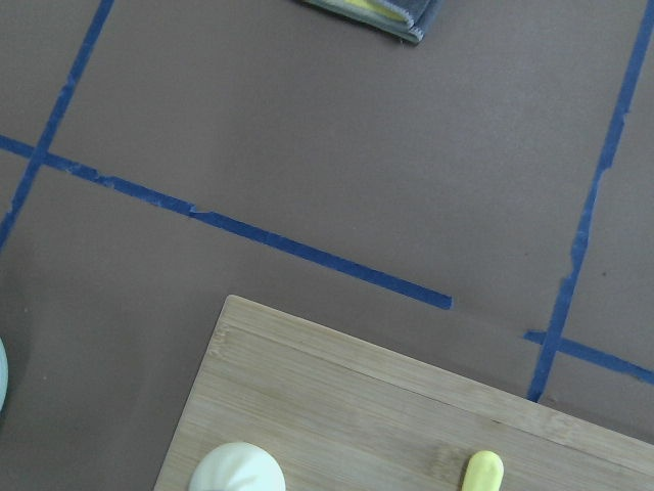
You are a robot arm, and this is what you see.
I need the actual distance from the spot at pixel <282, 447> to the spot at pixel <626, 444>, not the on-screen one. roughly 22.2 cm
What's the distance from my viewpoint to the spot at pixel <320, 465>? The spot at pixel <320, 465> sits about 30.6 cm away.
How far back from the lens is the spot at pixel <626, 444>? About 30.2 cm.
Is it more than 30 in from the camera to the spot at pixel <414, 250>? nope
